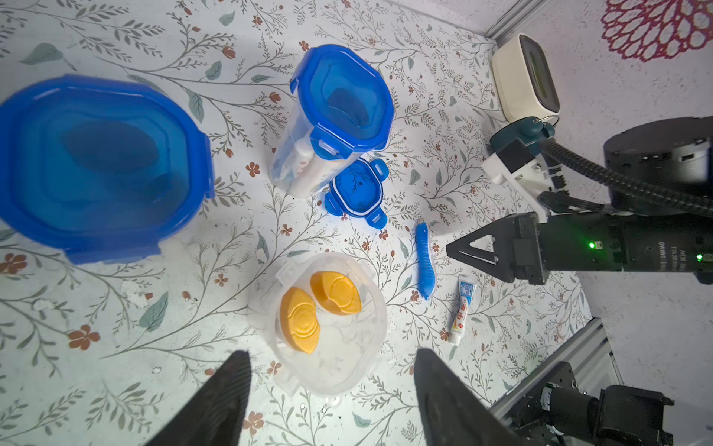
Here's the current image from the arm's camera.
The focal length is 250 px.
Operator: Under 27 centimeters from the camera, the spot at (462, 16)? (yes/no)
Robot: no
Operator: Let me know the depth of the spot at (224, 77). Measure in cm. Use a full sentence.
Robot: The camera is separated from the spot at (224, 77) by 30.5 centimeters.
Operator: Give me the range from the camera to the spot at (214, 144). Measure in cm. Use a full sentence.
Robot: The distance between the camera and the spot at (214, 144) comes out to 28.4 centimeters.
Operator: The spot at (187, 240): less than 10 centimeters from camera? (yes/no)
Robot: no
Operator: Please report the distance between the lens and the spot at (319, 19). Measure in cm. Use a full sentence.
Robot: From where the picture was taken, the spot at (319, 19) is about 39.6 centimeters away.
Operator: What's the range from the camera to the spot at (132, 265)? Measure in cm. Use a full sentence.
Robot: The camera is separated from the spot at (132, 265) by 22.8 centimeters.
